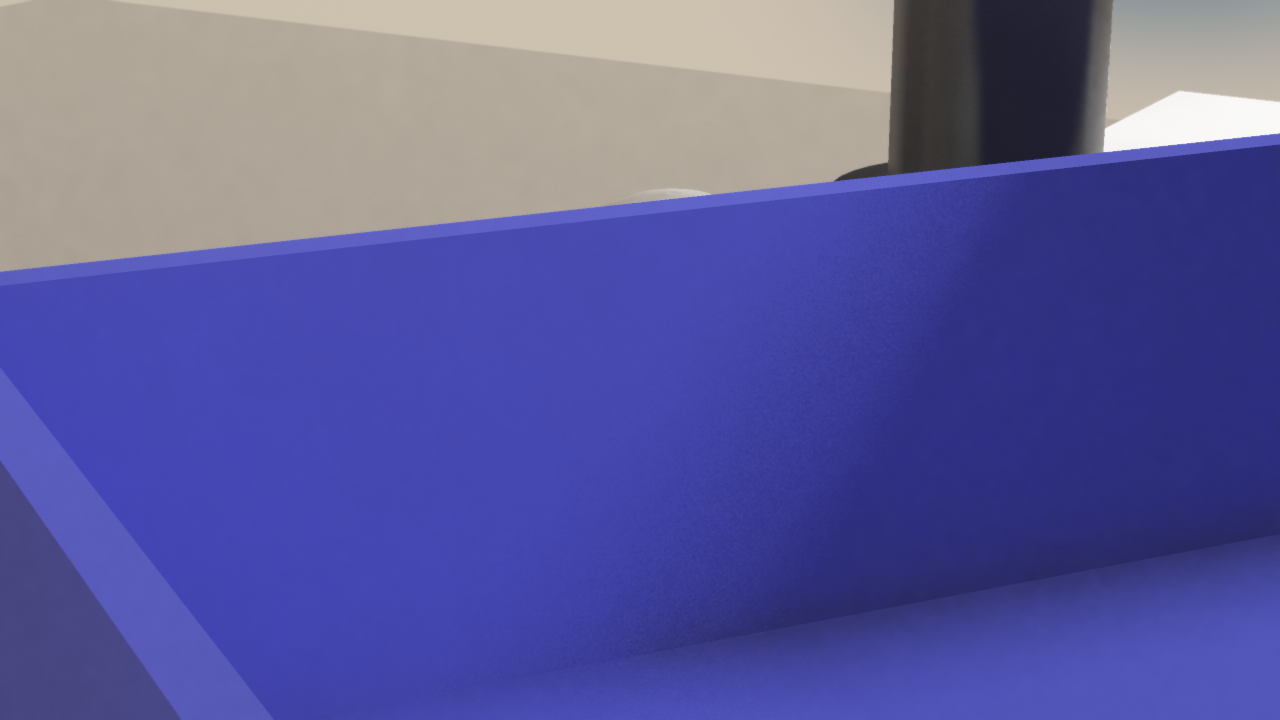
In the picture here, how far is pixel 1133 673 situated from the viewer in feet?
1.316

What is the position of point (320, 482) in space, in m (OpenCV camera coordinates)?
(-0.047, 0.018, 0.374)

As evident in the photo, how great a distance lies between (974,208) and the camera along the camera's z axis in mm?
411

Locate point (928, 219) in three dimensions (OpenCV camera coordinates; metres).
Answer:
(0.046, -0.022, 0.407)

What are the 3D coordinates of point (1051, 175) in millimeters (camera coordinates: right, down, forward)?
(67, -30, 415)

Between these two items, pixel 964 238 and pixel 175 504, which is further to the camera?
pixel 964 238

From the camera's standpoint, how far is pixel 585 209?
0.388 m

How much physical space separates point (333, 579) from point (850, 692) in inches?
3.20

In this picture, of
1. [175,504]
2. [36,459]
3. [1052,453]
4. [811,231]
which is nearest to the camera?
[36,459]

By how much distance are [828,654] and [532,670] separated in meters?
0.048

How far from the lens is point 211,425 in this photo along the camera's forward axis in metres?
0.364

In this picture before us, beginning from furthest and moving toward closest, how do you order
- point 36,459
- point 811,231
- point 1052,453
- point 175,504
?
point 1052,453 → point 811,231 → point 175,504 → point 36,459

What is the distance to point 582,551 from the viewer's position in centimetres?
39.7

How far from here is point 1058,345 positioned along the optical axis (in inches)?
16.76

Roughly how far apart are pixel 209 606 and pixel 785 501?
0.312 ft

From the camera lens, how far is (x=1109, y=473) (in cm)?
43.8

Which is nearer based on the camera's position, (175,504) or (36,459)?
(36,459)

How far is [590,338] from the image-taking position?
38.7cm

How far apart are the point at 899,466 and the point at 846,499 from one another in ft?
0.035

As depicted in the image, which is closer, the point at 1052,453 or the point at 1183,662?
the point at 1183,662

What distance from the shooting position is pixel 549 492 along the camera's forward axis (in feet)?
1.283

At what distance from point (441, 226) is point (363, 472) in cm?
3.8

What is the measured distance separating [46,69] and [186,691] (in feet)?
18.051
